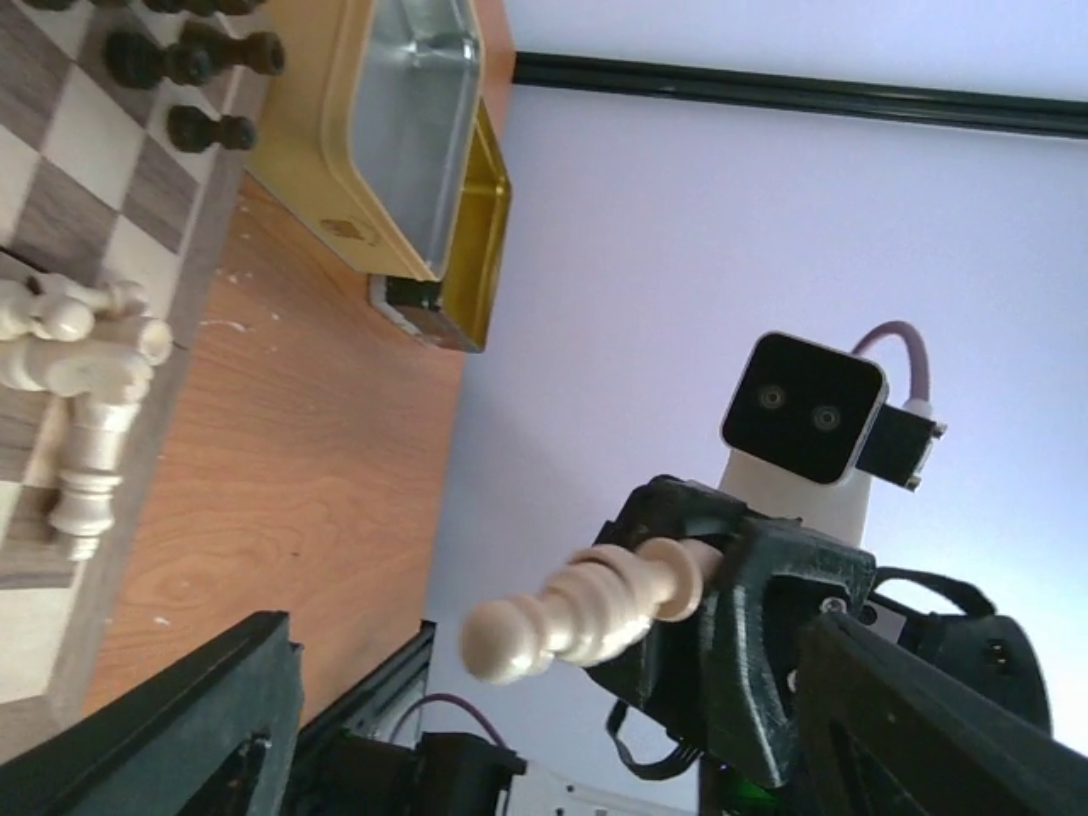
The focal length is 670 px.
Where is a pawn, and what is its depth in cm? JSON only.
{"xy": [194, 131], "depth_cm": 22.5}
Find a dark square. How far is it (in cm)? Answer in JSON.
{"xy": [806, 400], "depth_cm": 21.4}
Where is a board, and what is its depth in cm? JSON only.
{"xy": [104, 203], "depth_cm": 20.3}
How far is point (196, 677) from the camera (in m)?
0.071
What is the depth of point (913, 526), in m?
0.777
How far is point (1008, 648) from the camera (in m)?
0.230
